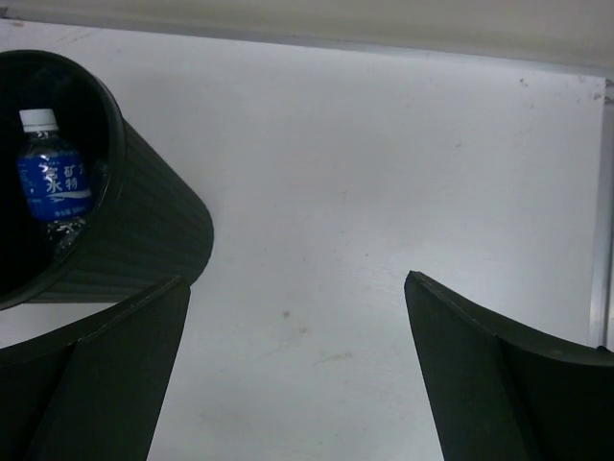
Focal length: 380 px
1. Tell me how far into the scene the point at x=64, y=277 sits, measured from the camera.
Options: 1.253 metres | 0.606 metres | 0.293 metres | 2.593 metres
0.293 metres
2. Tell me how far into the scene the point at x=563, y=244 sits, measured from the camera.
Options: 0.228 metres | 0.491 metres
0.491 metres
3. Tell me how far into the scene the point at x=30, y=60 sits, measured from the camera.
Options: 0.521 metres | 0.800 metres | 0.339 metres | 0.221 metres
0.339 metres
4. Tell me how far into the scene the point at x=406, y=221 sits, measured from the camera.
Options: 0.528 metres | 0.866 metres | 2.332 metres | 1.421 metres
0.528 metres
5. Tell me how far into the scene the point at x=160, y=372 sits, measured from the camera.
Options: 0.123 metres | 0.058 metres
0.123 metres
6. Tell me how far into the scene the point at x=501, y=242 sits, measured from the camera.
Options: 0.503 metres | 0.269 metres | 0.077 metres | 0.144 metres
0.503 metres
